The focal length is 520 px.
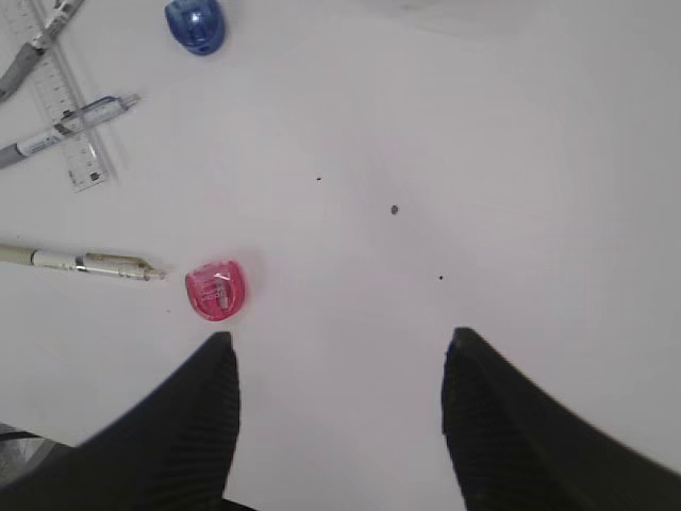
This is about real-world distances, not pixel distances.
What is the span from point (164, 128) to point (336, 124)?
0.418 ft

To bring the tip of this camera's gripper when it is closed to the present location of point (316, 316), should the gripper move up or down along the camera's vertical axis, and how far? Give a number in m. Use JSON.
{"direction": "down", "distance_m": 0.033}

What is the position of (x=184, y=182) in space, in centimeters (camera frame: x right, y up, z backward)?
(-11.6, 3.9, -38.5)

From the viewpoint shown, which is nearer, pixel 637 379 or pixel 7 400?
pixel 637 379

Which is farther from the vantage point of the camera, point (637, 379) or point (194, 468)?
point (637, 379)

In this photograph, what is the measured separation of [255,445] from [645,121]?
1.168ft

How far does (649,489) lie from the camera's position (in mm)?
62

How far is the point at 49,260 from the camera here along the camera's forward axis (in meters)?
0.38

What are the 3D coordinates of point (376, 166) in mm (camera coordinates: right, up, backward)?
(24, 50, -376)

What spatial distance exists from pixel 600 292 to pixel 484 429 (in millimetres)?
313

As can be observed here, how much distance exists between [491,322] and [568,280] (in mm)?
61

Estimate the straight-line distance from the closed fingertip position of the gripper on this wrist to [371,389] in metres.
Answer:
0.27

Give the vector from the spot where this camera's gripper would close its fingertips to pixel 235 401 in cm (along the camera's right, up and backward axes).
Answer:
(-2.2, -1.1, 0.6)

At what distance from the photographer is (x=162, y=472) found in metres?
0.07

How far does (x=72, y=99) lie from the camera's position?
381mm

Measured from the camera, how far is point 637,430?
36.0 cm

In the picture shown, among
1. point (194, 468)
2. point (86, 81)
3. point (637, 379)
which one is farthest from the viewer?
point (86, 81)

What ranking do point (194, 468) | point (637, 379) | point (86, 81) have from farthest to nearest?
1. point (86, 81)
2. point (637, 379)
3. point (194, 468)

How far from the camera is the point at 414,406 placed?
37.1 centimetres

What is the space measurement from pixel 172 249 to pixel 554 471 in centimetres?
35.3

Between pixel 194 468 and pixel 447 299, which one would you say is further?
pixel 447 299

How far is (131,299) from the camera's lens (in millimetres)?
386

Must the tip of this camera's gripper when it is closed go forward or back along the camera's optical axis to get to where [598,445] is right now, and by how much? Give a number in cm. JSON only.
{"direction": "back", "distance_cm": 4.7}

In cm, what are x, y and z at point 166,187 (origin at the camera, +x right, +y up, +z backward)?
(-13.0, 3.5, -38.6)

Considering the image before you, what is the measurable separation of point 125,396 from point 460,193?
285 mm

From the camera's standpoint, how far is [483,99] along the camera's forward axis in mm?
371

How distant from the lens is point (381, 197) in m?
0.38
